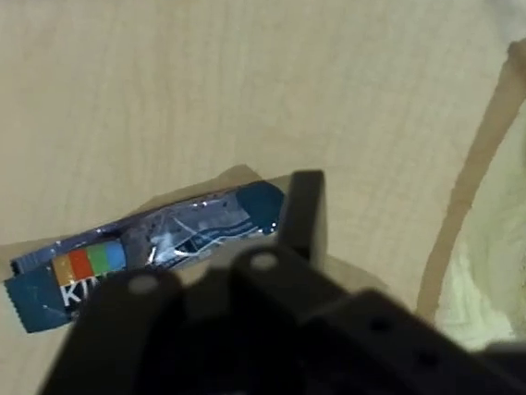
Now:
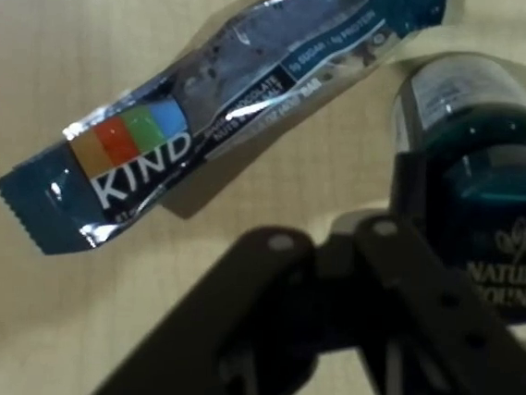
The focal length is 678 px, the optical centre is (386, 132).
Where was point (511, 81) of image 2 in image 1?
hidden
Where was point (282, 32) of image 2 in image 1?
[195, 222]
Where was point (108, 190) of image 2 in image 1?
[70, 294]
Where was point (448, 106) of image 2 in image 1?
hidden
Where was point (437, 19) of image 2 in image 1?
hidden
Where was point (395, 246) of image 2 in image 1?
on the gripper
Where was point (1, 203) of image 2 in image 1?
out of view
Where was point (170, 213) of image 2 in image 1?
hidden
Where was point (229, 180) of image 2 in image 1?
hidden
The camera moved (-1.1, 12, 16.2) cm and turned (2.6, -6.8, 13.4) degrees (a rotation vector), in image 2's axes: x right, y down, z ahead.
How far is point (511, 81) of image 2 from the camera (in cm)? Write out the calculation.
In image 1: hidden, so can't triangulate
Depth ≈ 20.3 cm
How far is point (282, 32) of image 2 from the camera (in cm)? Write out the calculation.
In image 1: (195, 222)
Lens distortion: small
Without the rotation = (195, 222) rotated by (-2.6, 6.8, -13.4) degrees = (306, 283)
Parallax in y = 283 − 32 = 251 px
Pixels from centre = 283 − 132 = 151 px
Depth = (focal length × move down − pixels from centre × move ahead) ÷ parallax = (678 × 12 − 151 × 16.2) ÷ 251 = (8136 − 2446.2) ÷ 251 = 5689.8 ÷ 251 = 22.7 cm
